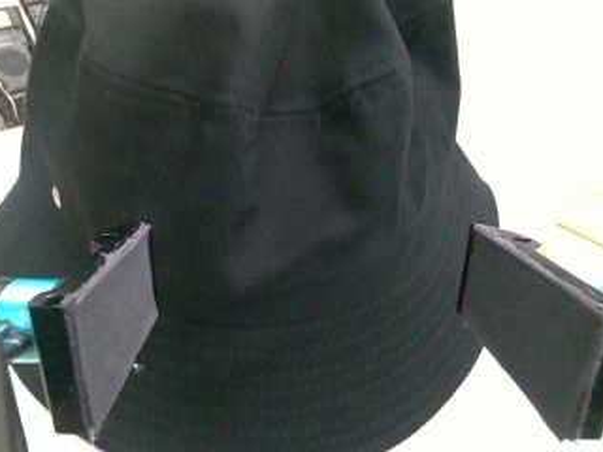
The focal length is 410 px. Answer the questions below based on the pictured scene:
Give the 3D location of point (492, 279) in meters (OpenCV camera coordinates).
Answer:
(0.042, 0.012, 0.093)

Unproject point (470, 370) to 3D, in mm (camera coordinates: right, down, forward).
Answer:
(77, 67, 195)

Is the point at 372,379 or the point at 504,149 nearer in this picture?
the point at 372,379

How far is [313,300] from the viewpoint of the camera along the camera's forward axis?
15.5cm

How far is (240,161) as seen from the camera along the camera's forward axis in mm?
126

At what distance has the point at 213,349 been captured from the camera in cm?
15.4

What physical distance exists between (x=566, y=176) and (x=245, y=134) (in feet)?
0.913

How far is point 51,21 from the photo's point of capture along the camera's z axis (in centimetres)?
13.4

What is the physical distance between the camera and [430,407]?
18.3 centimetres

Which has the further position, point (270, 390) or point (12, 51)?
point (12, 51)

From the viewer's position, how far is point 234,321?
0.152 metres

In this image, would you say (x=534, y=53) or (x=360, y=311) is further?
(x=534, y=53)

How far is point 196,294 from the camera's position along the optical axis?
0.474 ft

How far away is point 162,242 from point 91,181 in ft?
0.104

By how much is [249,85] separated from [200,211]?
0.042 meters

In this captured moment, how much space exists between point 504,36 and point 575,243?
0.282 m

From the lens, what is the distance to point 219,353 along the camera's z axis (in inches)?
6.10

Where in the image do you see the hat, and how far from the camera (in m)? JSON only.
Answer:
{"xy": [264, 189], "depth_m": 0.134}
